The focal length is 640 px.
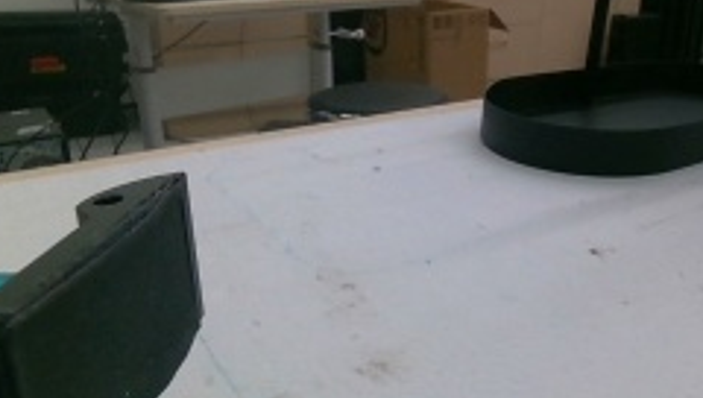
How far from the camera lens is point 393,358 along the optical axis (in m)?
0.23

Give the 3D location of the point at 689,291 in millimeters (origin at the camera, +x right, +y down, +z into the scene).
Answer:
(151, 42, 268)

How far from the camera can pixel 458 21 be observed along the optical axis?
6.374 feet

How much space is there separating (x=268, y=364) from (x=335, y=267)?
0.08 metres

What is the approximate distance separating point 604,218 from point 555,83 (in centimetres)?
24.3

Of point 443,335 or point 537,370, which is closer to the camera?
point 537,370

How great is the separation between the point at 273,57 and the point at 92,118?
2.459ft

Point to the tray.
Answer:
(642,124)

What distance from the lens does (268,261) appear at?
1.009 ft

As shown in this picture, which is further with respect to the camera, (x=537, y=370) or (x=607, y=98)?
(x=607, y=98)

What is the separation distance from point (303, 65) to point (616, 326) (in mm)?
1649

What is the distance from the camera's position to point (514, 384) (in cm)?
21.3

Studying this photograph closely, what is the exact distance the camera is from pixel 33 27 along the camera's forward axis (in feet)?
6.67

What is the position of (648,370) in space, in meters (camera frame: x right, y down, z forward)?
(0.105, 0.061, 0.216)

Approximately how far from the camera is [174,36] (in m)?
1.64

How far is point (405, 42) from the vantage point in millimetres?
1992

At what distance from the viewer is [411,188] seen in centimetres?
39.8
